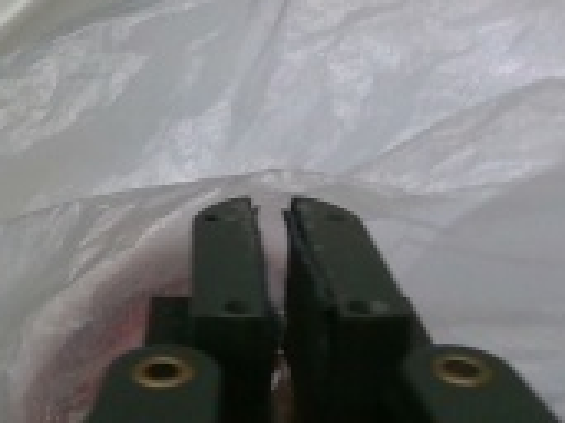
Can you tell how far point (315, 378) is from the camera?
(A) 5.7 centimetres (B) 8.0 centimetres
(B) 8.0 centimetres
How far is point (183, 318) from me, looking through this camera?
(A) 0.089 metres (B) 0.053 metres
(A) 0.089 metres
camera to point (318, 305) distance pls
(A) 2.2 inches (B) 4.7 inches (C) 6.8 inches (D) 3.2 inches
(D) 3.2 inches
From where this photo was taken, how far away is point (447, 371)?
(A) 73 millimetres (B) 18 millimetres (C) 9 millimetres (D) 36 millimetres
(A) 73 millimetres
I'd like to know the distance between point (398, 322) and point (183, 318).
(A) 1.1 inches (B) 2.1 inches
(A) 1.1 inches
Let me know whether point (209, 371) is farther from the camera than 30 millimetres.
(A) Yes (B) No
(A) Yes
